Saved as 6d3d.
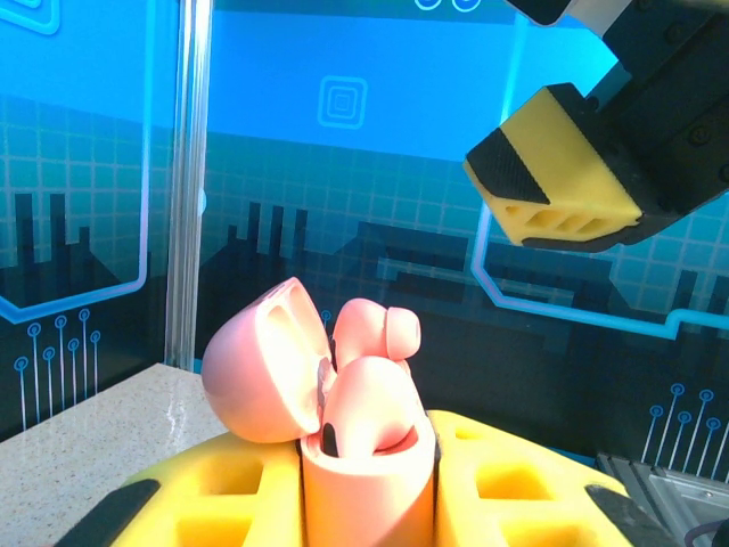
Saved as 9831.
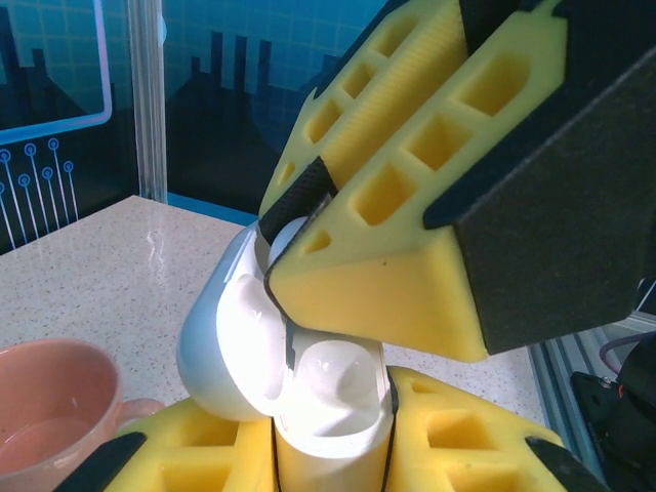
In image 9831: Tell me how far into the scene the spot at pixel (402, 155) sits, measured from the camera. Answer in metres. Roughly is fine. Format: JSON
{"answer_m": 0.06}

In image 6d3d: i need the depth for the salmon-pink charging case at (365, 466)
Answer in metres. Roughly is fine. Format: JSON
{"answer_m": 0.06}

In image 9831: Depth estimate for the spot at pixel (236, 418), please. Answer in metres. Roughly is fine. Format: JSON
{"answer_m": 0.06}

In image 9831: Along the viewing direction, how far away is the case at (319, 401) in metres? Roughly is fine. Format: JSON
{"answer_m": 0.07}

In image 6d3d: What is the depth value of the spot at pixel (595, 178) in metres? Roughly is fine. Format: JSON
{"answer_m": 0.14}

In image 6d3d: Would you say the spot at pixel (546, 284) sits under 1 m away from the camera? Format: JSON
{"answer": true}

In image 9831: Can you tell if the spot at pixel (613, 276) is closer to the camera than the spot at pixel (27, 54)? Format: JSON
{"answer": true}

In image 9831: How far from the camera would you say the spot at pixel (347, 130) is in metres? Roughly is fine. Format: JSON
{"answer_m": 0.08}

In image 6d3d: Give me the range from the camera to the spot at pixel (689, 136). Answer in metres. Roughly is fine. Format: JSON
{"answer_m": 0.15}

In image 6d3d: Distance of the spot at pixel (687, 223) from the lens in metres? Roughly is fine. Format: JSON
{"answer_m": 0.59}

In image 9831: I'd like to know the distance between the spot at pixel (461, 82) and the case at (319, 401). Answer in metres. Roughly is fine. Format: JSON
{"answer_m": 0.06}

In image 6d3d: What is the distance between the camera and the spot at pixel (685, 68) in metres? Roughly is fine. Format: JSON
{"answer_m": 0.14}

